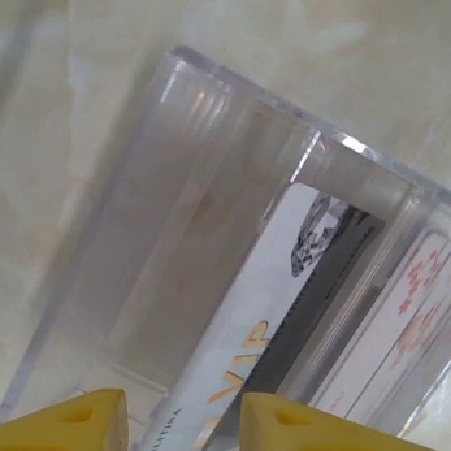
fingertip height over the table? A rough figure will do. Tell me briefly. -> The fingertips are 8 centimetres off the table.
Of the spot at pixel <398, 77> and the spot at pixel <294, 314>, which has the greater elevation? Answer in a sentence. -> Of the spot at pixel <398, 77> and the spot at pixel <294, 314>, the spot at pixel <294, 314> is higher.
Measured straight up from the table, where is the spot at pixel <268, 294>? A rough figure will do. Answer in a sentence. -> Measured up from the table, the spot at pixel <268, 294> is at 5 centimetres.
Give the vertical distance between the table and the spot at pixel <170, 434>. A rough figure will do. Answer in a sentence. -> Measured up from the table, the spot at pixel <170, 434> is at 5 centimetres.
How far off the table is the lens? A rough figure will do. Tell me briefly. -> The lens's height over the table is 17 centimetres.
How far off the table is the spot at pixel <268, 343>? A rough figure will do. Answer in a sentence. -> Measured up from the table, the spot at pixel <268, 343> is at 4 centimetres.
